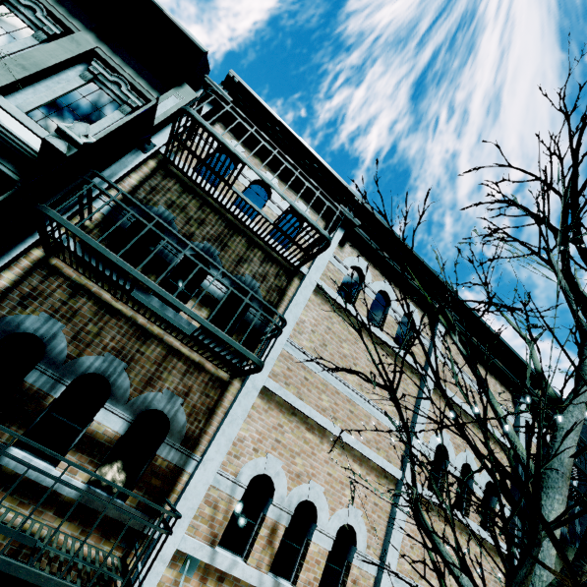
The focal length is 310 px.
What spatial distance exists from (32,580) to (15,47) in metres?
7.17

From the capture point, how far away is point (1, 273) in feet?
13.8

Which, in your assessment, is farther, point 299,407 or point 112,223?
point 299,407

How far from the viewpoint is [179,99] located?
6054mm

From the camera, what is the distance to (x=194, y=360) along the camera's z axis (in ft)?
16.9

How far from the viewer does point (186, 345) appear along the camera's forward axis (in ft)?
16.9

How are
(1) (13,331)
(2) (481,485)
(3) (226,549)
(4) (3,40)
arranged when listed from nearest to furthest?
(1) (13,331) → (3) (226,549) → (4) (3,40) → (2) (481,485)

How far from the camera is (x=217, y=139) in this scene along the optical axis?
16.6ft

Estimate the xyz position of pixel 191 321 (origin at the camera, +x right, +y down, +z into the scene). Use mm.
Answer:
(-1740, 467, 5336)

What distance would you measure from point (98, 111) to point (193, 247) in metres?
3.50

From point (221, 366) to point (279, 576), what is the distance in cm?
346

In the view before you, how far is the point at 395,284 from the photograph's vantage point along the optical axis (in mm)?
8454

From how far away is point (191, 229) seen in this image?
5847 millimetres

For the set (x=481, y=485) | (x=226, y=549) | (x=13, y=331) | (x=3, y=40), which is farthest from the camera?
(x=481, y=485)

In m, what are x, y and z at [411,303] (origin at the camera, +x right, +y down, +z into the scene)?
(3.20, 0.27, 8.56)

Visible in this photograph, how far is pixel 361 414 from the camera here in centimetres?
658

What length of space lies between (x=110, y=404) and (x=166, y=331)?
4.12 feet

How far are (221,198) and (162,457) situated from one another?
183 inches

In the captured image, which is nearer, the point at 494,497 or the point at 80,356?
the point at 80,356

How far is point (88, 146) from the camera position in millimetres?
4211

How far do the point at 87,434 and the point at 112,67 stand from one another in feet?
20.4

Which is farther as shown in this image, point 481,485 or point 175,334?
point 481,485

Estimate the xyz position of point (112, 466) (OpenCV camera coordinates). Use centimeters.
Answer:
(-251, 240, 434)
